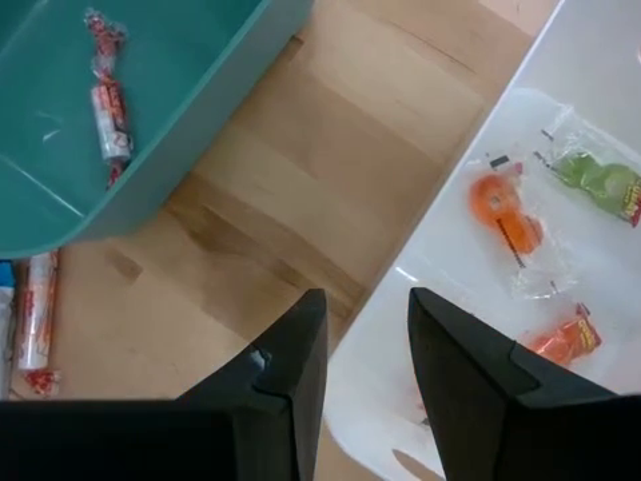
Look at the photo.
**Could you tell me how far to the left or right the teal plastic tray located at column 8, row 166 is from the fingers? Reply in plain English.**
The off-center distance of the teal plastic tray from the gripper centerline is 0.175 m left.

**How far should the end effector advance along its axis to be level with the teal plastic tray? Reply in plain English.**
The gripper's remaining advance to be level with the teal plastic tray is 0.118 m.

